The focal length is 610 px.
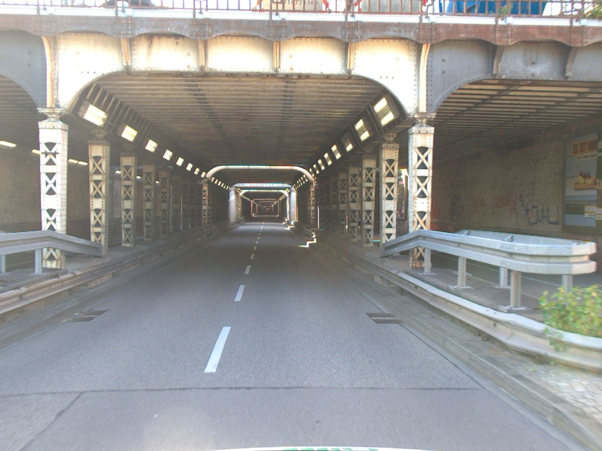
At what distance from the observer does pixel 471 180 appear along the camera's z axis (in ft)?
92.8

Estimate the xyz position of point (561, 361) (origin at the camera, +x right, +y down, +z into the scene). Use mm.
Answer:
(2630, 1308, 6155)

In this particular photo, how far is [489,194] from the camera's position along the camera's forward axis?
85.1ft

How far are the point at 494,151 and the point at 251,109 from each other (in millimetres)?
12117

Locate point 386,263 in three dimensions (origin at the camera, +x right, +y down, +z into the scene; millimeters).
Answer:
(2023, 855, 14476)

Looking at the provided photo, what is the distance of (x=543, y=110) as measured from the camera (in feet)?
55.9

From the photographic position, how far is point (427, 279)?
10.7 metres

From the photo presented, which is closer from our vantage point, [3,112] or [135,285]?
[135,285]

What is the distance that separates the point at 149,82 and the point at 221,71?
6.62ft

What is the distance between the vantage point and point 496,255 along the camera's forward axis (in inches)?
304

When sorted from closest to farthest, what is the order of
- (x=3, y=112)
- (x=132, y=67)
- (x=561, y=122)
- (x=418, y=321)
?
(x=418, y=321), (x=132, y=67), (x=3, y=112), (x=561, y=122)

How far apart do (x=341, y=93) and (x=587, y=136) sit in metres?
7.76

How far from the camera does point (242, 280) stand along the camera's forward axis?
53.3 ft

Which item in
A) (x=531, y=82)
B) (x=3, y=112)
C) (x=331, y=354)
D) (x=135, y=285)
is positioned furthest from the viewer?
(x=3, y=112)

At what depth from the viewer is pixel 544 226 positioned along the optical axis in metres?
20.8

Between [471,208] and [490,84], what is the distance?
15.1 m

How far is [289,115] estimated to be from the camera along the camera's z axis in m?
18.6

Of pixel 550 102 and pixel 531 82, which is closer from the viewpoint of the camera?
pixel 531 82

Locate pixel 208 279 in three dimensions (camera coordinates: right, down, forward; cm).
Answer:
(-257, 142, 1683)

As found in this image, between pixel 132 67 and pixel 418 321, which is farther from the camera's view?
pixel 132 67

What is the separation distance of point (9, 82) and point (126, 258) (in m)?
5.24

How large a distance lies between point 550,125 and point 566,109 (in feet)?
11.7

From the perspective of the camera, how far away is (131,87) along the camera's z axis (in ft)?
47.2
